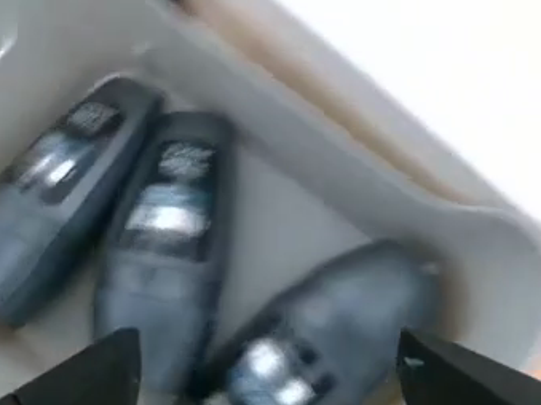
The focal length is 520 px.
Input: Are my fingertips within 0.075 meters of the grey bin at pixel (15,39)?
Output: nope
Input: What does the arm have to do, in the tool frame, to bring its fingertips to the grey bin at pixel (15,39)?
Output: left by 0.083 meters, up by 0.069 meters and forward by 0.096 meters
